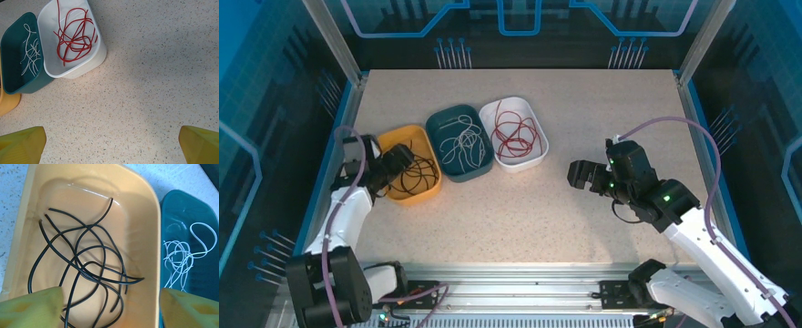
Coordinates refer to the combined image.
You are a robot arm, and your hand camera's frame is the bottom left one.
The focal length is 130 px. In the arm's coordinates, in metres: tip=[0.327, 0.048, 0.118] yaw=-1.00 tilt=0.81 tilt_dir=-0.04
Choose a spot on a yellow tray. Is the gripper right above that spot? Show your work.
Yellow tray: at (147, 232)
Going straight down, the gripper lands at: (73, 281)
Gap right in the picture: about 0.095 m
Gap up in the picture: about 0.070 m
Picture right, in the arm's axes = (cos(yaw), sin(yaw)) = (cos(-1.00), sin(-1.00)) = (0.540, -0.841)
Picture up, in the arm's axes = (-sin(yaw), cos(yaw)) = (0.841, 0.540)
Move = gap right * picture right + gap up * picture up = 0.095 * (0.540, -0.841) + 0.070 * (0.841, 0.540) = (0.110, -0.042) m
Goal = tip + move = (0.327, 0.048) + (0.110, -0.042) = (0.437, 0.006) m
Length of the move = sqrt(0.110^2 + (-0.042)^2) = 0.118 m
Lined up (within 0.02 m)? 0.118 >= 0.02, so no
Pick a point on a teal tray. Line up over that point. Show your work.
Teal tray: at (202, 280)
Going straight down, the gripper lands at: (73, 281)
Gap right in the picture: about 0.255 m
Gap up in the picture: about -0.007 m
Picture right, in the arm's axes = (cos(yaw), sin(yaw)) = (cos(-1.00), sin(-1.00)) = (0.540, -0.841)
Picture up, in the arm's axes = (-sin(yaw), cos(yaw)) = (0.841, 0.540)
Move = gap right * picture right + gap up * picture up = 0.255 * (0.540, -0.841) + (-0.007) * (0.841, 0.540) = (0.132, -0.218) m
Goal = tip + move = (0.327, 0.048) + (0.132, -0.218) = (0.459, -0.170) m
Length of the move = sqrt(0.132^2 + (-0.218)^2) = 0.255 m
Lined up before the move (within 0.02 m)? 0.255 >= 0.02, so no
